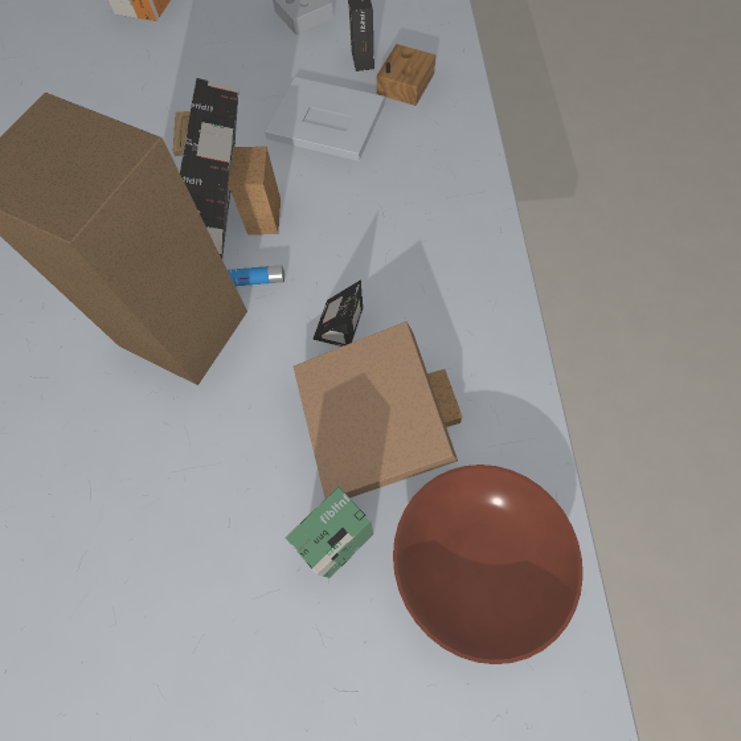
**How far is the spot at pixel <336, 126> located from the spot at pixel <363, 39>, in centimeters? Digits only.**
11.8

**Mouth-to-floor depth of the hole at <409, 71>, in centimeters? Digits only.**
0.6

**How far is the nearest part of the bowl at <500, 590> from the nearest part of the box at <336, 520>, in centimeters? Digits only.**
1.9

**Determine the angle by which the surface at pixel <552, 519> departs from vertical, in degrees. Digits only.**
30

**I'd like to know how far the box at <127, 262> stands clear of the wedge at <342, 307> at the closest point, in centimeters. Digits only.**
7.7

